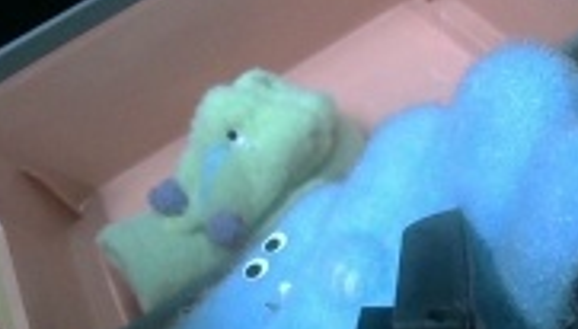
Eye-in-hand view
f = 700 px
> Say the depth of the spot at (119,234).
31.6 centimeters
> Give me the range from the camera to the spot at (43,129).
37.5 centimeters
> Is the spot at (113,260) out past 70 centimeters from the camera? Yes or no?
No
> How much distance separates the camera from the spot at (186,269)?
30.1 centimeters
